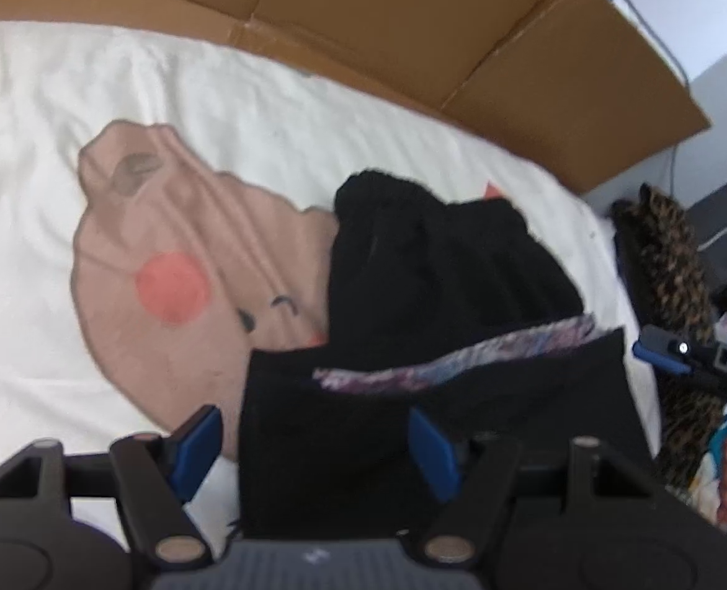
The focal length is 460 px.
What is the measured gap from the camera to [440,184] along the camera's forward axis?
0.323 metres

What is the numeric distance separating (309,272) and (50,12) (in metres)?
0.267

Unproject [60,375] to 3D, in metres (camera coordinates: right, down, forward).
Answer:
(-0.114, 0.031, 0.148)

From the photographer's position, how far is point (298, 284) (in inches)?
8.70

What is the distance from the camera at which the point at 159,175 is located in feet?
0.677

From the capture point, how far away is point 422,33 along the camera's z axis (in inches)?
12.89

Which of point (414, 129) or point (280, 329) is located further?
point (414, 129)

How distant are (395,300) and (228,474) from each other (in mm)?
105

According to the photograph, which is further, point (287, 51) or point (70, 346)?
point (287, 51)

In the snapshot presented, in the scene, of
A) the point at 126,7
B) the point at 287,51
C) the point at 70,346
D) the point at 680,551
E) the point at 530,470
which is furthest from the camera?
the point at 287,51

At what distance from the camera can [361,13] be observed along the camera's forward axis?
1.037 ft

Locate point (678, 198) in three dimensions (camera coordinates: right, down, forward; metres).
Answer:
(0.401, -0.121, 0.480)

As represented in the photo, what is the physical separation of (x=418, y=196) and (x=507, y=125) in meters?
0.211

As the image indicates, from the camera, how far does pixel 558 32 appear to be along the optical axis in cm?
29.8

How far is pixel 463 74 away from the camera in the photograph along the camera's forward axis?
35.7cm

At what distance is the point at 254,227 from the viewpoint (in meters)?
0.223

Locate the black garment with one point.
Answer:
[444, 290]

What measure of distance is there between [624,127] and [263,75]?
0.320 meters
